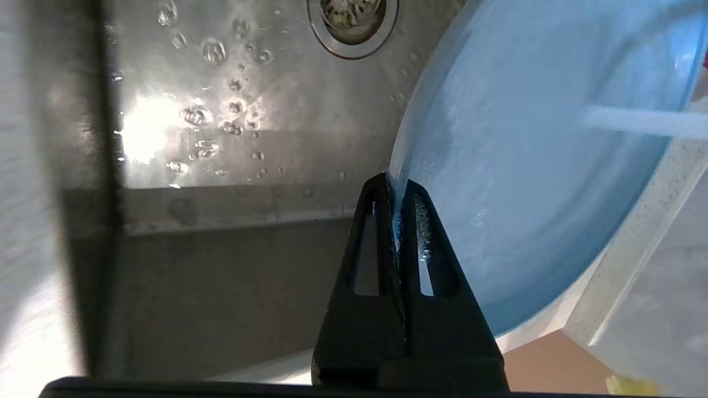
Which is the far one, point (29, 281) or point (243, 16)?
point (243, 16)
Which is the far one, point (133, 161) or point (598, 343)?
point (598, 343)
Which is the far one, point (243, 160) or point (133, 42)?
point (243, 160)
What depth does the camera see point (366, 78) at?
43.9 cm
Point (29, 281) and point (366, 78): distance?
37.5 cm
